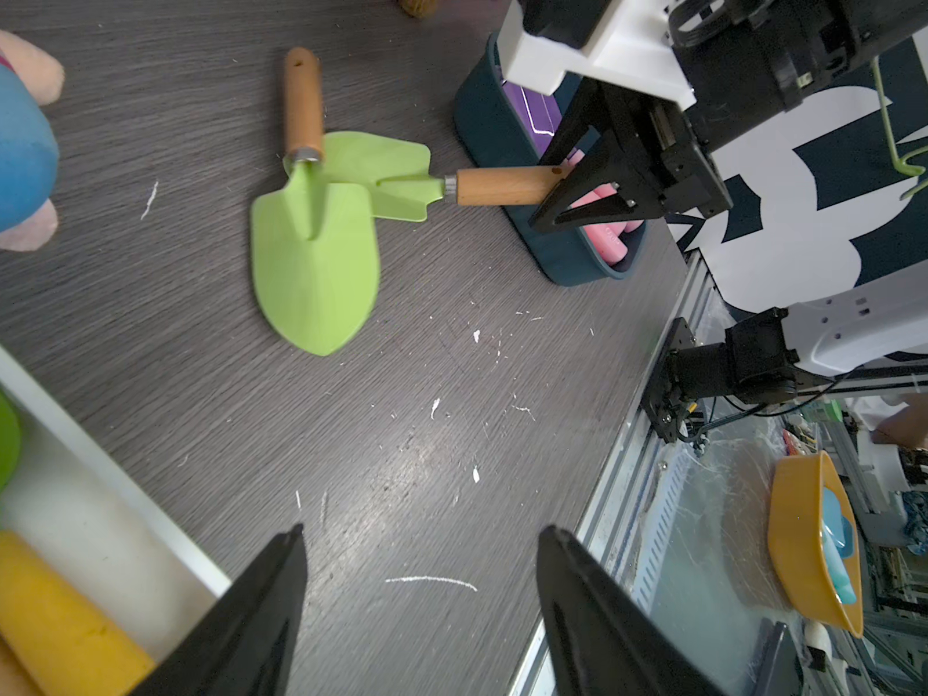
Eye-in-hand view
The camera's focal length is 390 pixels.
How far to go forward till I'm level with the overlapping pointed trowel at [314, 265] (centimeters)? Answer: Projected onto the approach axis, the distance from the fingertips to the overlapping pointed trowel at [314, 265] comes to 15.0 cm.
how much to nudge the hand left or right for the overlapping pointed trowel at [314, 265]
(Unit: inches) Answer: Lining my fingers up with the overlapping pointed trowel at [314, 265] takes a sideways move of 2.2 in to the left.
